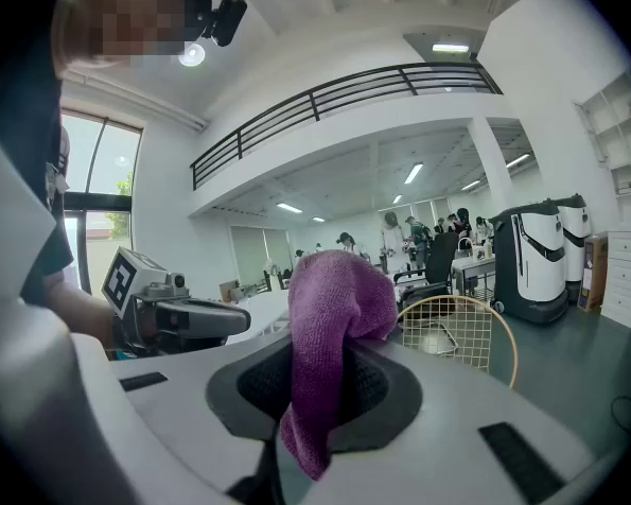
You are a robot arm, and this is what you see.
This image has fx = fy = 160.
Operator: Work out how far the cloth seen at (332, 326) is from the camera's viewpoint. [meters]
Robot: Its depth is about 0.08 m.
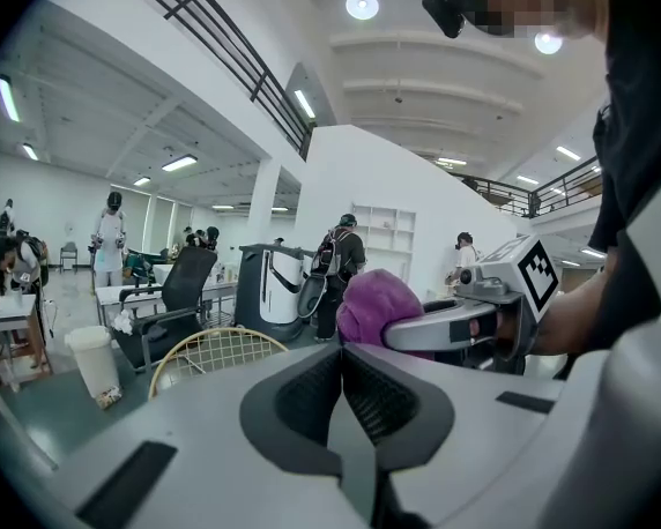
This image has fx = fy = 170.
Operator: Work out how far the purple cloth seen at (377, 304) is from the camera's viewpoint. [meters]
Robot: Its depth is about 0.15 m.
